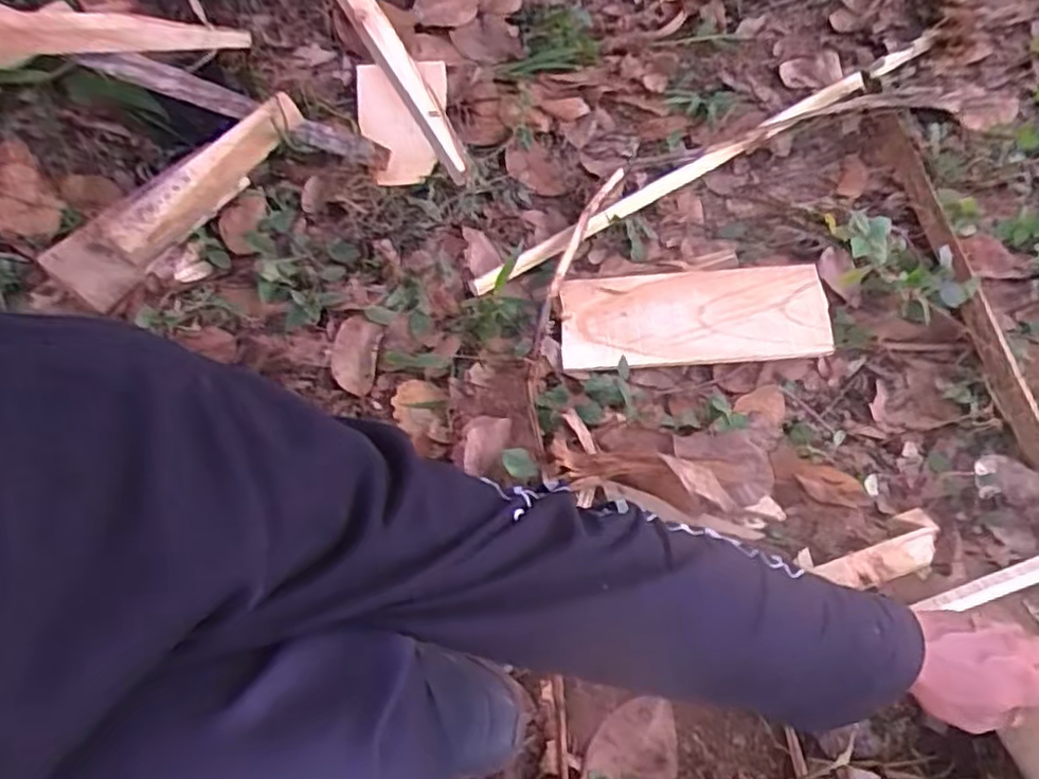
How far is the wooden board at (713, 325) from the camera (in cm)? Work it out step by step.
Edges: (560, 327), (828, 310)
Physical size ≈ 31.3 cm
Apparent size = √((828 - 560)² + (327 - 310)²) = 269 px
Focal length ≈ 710 px
Depth = focal length × physical size / apparent size = 710 × 31.3 / 269 = 82.6 cm
